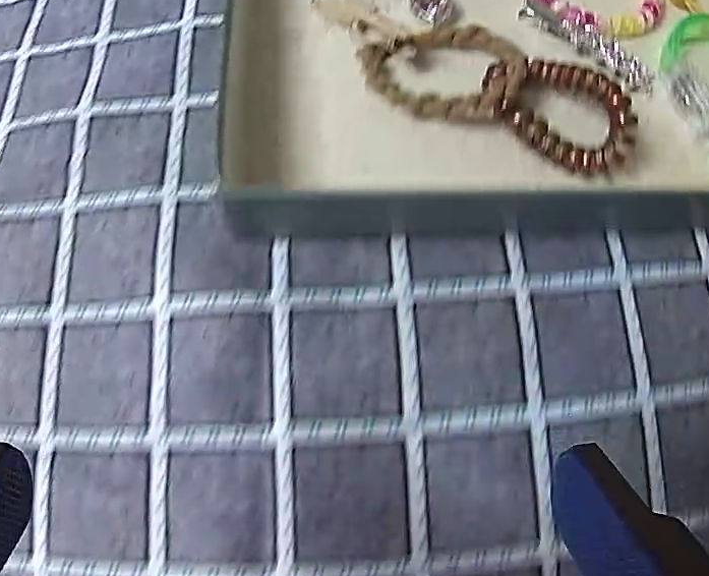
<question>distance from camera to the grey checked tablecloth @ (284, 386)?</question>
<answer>Approx. 19.0 centimetres</answer>
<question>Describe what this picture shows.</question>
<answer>A shallow box with a cream interior holds bracelets and other small accessories on a grey checked cloth, with dark blue gripper tips at the lower edges.</answer>
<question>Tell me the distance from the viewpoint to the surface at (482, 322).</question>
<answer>Approx. 19.8 centimetres</answer>
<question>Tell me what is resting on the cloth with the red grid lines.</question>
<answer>The grid lines are white, not red; a shallow box of jewellery rests there.</answer>
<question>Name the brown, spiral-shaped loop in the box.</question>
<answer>A coil hair tie or bracelet</answer>
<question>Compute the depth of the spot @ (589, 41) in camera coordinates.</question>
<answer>Approx. 23.3 centimetres</answer>
